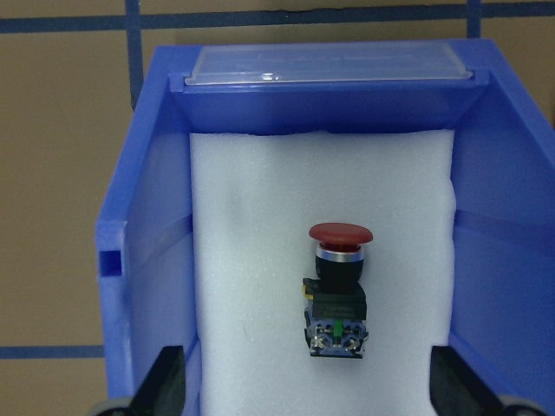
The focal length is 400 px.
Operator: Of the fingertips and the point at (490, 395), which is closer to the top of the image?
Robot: The fingertips are nearer the top of the image than the point at (490, 395).
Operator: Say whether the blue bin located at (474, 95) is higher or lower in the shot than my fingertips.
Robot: The blue bin located at (474, 95) is higher in the shot.
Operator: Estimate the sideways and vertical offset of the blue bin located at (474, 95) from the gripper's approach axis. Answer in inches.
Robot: Move the gripper 4 inches to the right and 4 inches up.
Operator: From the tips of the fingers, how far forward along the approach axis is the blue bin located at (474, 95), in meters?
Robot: Close to 0.08 meters.
